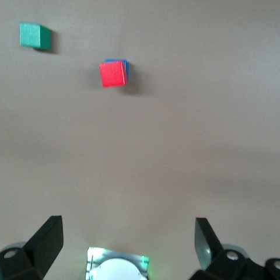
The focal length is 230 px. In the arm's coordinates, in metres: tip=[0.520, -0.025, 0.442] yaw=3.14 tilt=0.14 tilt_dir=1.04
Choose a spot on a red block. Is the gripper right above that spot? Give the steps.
Red block: pixel (112, 73)
Going straight down, the gripper lands at: (152, 124)
Error right in the picture ≈ -0.080 m
Error up in the picture ≈ 0.124 m
Picture right, in the arm's axes = (cos(yaw), sin(yaw)) = (cos(3.14), sin(3.14)) = (-1.000, 0.002)
Picture up, in the arm's axes = (-sin(yaw), cos(yaw)) = (-0.002, -1.000)
Move = error right × picture right + error up × picture up = -0.080 × (-1.000, 0.002) + 0.124 × (-0.002, -1.000) = (0.080, -0.124) m
Goal = tip + move = (0.520, -0.025) + (0.080, -0.124) = (0.600, -0.149) m
Distance to move = √(0.080² + (-0.124)²) = 0.148 m
Lined up (within 0.02 m)? 0.148 ≥ 0.02, so no
